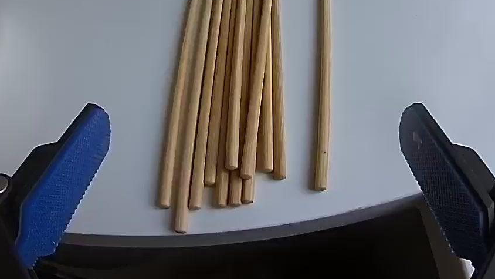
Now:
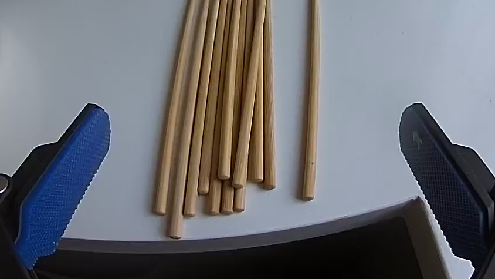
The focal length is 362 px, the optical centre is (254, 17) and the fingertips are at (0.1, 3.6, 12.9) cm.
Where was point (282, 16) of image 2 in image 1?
out of view
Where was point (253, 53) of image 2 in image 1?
[261, 38]
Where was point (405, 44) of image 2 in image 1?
[416, 28]
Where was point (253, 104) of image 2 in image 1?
[262, 91]
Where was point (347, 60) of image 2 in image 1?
[358, 44]
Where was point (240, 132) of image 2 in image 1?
[248, 121]
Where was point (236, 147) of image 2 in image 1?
[244, 137]
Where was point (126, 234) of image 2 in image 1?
[131, 228]
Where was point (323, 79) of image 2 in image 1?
[334, 64]
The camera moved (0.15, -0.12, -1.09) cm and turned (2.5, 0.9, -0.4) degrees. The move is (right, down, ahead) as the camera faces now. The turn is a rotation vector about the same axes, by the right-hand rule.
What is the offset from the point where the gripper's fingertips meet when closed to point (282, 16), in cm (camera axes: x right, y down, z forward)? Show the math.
Match in image 1: out of view, so can't triangulate
Depth: about 32.0 cm
Right of the camera = (x - centre x) * depth / focal length = (282 - 254) * 32.0 / 362 = 2.5 cm
Down from the camera = (y - centre y) * depth / focal length = (16 - 17) * 32.0 / 362 = -0.1 cm
From the fingertips = (right, down, depth) - fingertips = (2.5, -0.1, 32.0) - (0.1, 3.6, 12.9) = (2.4, -3.7, 19.1) cm
Between the fingers? no
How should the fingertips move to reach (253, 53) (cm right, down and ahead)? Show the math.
Match in image 1: (261, 38)
Lens distortion: small
With the camera's turn undone = (261, 38) rotated by (-2.5, -0.9, 0.4) degrees = (255, 54)
Shift in x = 255 - 253 = 2 px, too small to triangulate
Depth: about 27.1 cm
Right of the camera = (x - centre x) * depth / focal length = (253 - 254) * 27.1 / 362 = -0.1 cm
Down from the camera = (y - centre y) * depth / focal length = (53 - 17) * 27.1 / 362 = 2.7 cm
From the fingertips = (right, down, depth) - fingertips = (-0.1, 2.7, 27.1) - (0.1, 3.6, 12.9) = (-0.2, -0.9, 14.2) cm
Between the fingers? no
